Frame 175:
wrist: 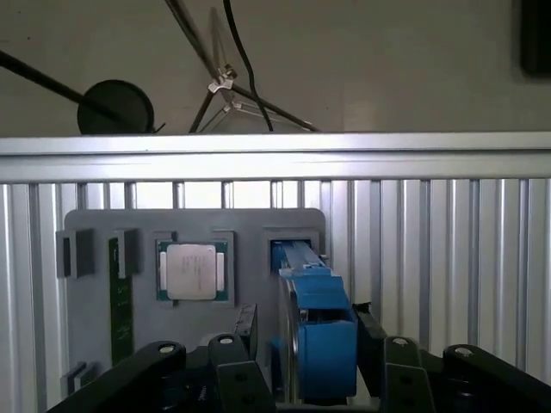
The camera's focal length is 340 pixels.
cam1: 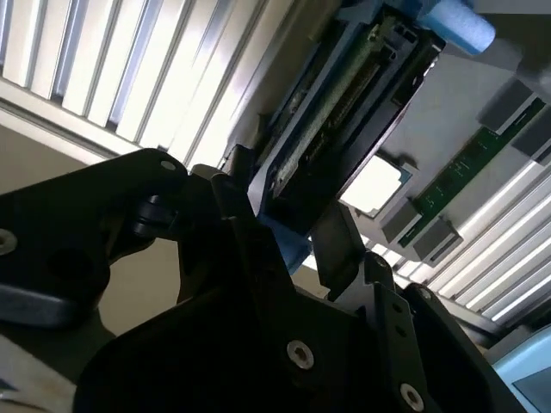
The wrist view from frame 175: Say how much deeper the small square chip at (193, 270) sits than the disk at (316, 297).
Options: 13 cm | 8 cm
13 cm
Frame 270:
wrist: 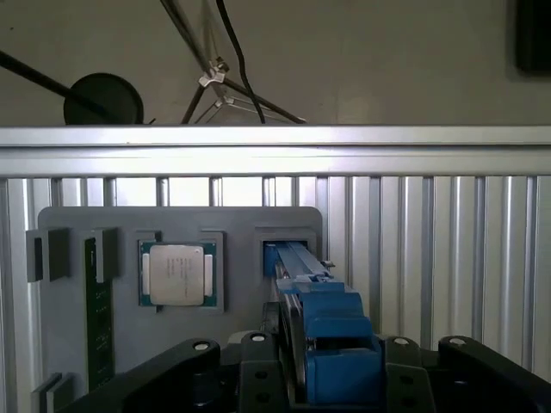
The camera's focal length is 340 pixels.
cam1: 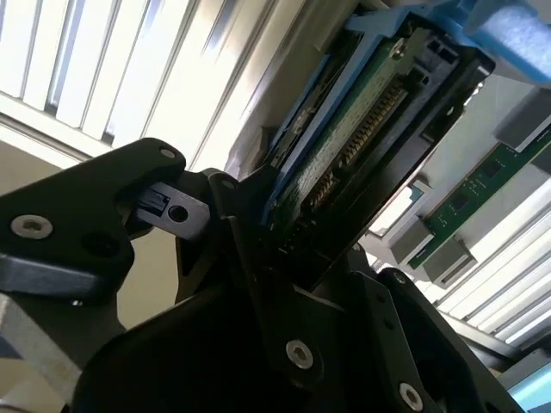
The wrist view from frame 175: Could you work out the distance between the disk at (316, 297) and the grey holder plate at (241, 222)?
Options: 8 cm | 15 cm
15 cm
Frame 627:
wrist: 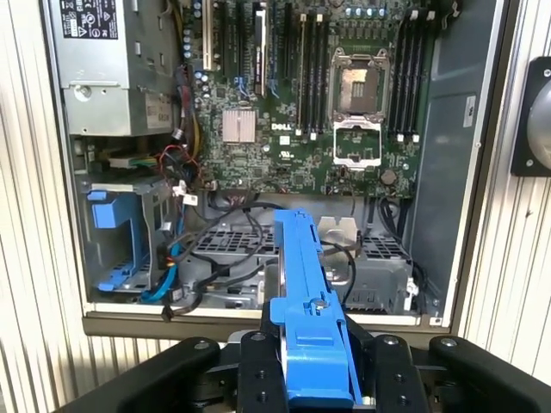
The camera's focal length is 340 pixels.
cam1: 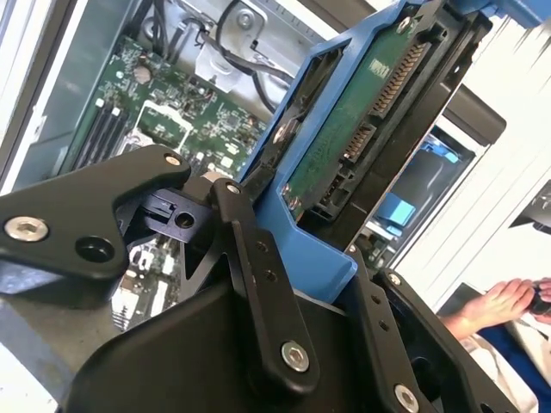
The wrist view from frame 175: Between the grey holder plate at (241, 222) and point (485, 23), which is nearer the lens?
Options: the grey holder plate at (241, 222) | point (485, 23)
the grey holder plate at (241, 222)
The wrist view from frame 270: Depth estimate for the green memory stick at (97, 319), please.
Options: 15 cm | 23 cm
23 cm
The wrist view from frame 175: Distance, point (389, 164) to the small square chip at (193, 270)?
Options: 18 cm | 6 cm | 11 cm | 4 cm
18 cm
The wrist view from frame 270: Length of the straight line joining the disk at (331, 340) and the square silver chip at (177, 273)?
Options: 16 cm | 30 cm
16 cm
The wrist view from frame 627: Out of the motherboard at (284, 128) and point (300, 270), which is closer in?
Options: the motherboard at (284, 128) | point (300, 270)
point (300, 270)
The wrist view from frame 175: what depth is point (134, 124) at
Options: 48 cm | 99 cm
99 cm
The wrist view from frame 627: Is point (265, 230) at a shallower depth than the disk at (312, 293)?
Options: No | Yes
No
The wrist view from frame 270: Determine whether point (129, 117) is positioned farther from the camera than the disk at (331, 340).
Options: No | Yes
Yes
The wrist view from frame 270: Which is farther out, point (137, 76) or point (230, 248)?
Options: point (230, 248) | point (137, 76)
point (137, 76)
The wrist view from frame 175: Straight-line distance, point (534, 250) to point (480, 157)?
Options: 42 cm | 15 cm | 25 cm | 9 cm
9 cm
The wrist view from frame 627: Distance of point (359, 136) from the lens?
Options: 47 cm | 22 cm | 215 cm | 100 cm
47 cm
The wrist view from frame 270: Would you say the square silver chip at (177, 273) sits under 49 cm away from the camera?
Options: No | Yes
Yes
